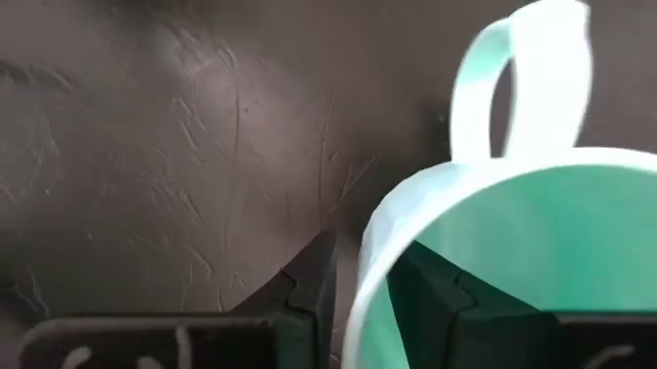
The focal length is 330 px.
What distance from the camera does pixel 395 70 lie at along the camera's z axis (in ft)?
0.480

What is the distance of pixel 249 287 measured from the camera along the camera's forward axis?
0.163 metres

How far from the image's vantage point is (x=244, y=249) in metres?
0.162

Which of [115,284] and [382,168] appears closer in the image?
[382,168]

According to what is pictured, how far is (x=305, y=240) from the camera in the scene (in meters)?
0.158

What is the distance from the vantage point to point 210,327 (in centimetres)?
3.5

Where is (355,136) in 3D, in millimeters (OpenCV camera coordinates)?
(11, -23, 151)

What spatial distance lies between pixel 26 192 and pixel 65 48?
0.254 ft

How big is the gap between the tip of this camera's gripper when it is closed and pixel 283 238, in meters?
0.059

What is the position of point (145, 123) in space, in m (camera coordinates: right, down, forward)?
(-0.091, -0.032, 0.162)

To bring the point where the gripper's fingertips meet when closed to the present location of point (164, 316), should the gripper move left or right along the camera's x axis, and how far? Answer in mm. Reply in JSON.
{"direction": "left", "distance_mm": 28}

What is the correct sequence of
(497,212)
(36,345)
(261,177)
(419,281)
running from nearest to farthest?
(36,345)
(419,281)
(497,212)
(261,177)

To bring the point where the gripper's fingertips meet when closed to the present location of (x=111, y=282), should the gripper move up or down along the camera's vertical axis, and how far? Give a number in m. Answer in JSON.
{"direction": "down", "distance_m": 0.030}

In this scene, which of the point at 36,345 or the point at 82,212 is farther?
the point at 82,212

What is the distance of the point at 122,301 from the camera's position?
172 mm

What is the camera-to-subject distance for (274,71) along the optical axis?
0.153m

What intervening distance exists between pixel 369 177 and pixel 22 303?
199 millimetres

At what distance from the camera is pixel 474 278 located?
7.0 centimetres

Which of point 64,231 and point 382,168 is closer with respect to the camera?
point 382,168

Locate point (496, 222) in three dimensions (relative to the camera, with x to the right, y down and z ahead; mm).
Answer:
(69, 15, 139)

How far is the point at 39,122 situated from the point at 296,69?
0.136 meters

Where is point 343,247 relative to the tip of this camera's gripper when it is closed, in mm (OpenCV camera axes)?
(-4, 9, 46)

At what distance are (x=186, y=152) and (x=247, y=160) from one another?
0.103ft

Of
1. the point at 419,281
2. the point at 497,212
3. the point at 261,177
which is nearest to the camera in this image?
the point at 419,281

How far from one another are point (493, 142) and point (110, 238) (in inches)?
7.54

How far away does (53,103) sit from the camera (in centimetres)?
16.7

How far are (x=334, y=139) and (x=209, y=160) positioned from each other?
0.200 feet
